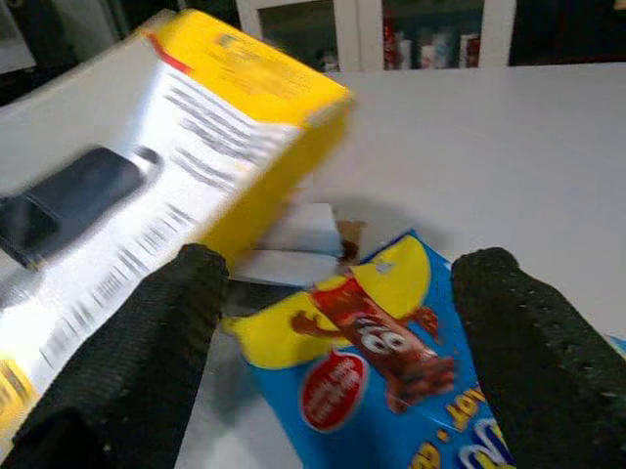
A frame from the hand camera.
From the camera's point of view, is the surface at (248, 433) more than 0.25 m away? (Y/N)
N
